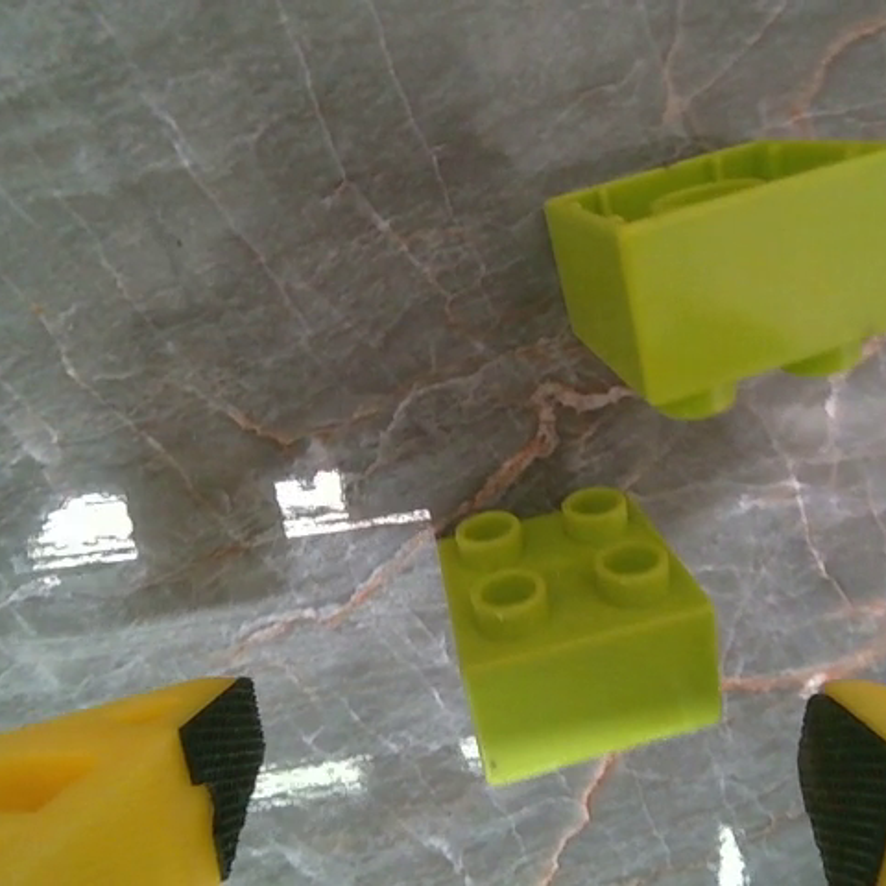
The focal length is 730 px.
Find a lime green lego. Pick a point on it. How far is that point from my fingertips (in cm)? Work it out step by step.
Where the fingertips would meet: at (529, 713), depth: about 9.4 cm
Lime green lego: at (580, 622), depth: about 8.7 cm
Forward = object depth - fingertip depth = 8.7 - 9.4 = -0.7 cm
Right of the fingertips: about 0.6 cm
Down from the fingertips: about -1.3 cm
Total distance = sqrt(forward^2 + right^2 + down^2) = sqrt((-0.7)^2 + 0.6^2 + (-1.3)^2) = 1.6 cm
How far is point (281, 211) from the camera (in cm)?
9.0
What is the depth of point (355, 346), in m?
0.10
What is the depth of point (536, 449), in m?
0.11
